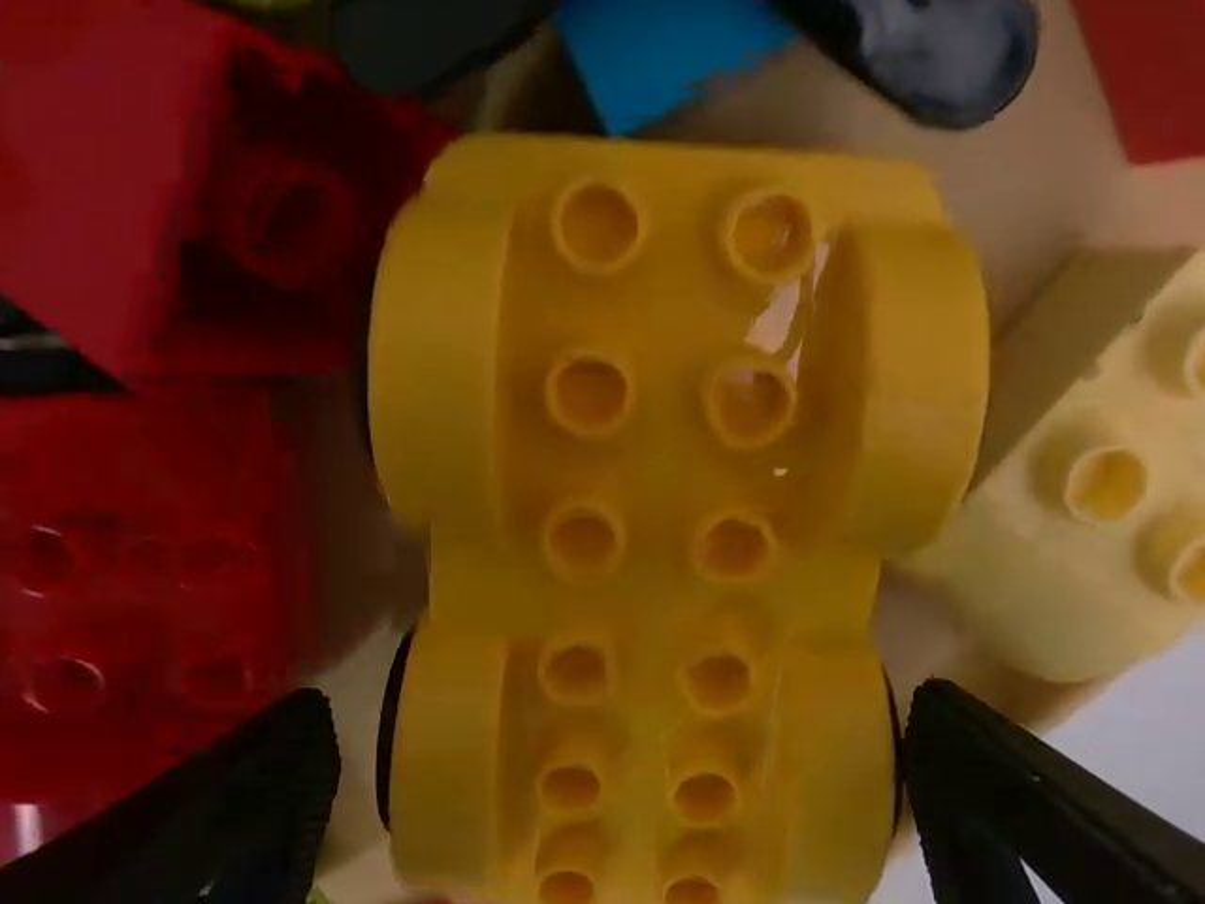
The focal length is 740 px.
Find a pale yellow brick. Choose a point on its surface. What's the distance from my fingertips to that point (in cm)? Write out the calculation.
Where the fingertips would meet: pixel (622, 726), depth ≈ 9.5 cm
Pale yellow brick: pixel (1102, 462), depth ≈ 7.7 cm
Ahead = object depth - fingertip depth = 7.7 - 9.5 = -1.8 cm
Right of the fingertips ≈ 5.1 cm
Down from the fingertips ≈ -3.4 cm
Distance = √(ahead² + right² + down²) = √((-1.8)² + 5.1² + (-3.4)²) = 6.4 cm
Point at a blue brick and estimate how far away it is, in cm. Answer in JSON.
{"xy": [669, 48], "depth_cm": 6.8}
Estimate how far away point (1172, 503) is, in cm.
7.8
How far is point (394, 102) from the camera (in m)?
0.072
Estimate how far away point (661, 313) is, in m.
0.071
